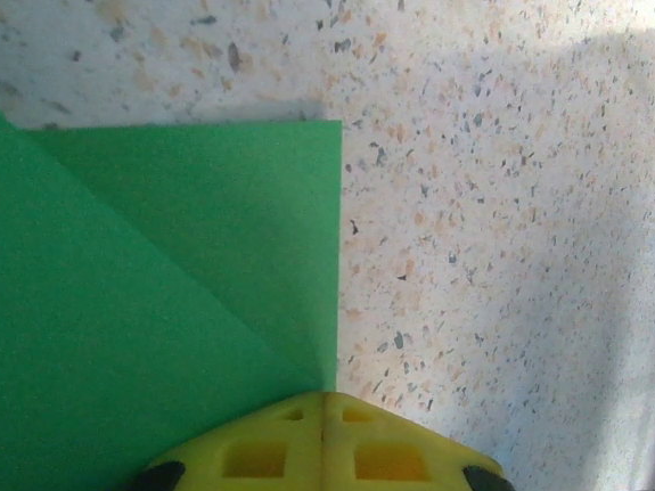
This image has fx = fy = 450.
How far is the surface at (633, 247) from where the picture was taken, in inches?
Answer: 9.1
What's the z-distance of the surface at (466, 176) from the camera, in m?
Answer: 0.114
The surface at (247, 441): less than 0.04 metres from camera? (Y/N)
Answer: N
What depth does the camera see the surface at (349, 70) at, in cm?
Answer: 8.1
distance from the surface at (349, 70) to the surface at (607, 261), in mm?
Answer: 182
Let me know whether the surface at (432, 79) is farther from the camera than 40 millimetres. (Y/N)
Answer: Y
